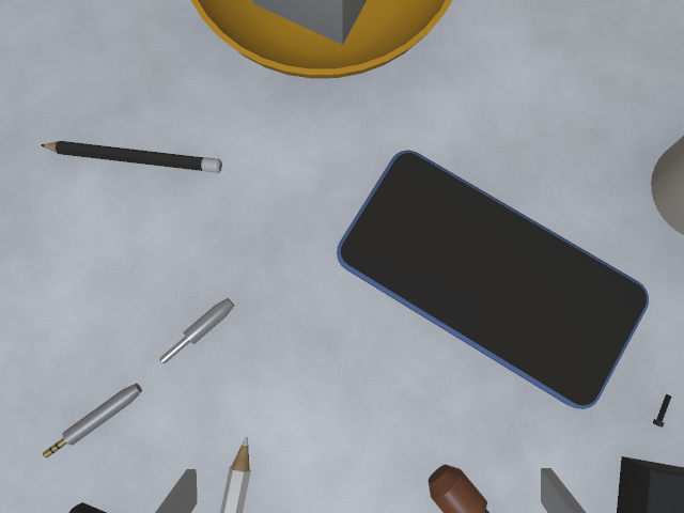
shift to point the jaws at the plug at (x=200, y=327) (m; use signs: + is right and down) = [-0.08, -0.02]
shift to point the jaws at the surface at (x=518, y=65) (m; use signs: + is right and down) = [+0.09, -0.17]
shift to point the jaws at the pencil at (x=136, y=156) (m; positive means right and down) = [-0.12, -0.11]
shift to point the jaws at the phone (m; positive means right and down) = [+0.07, -0.05]
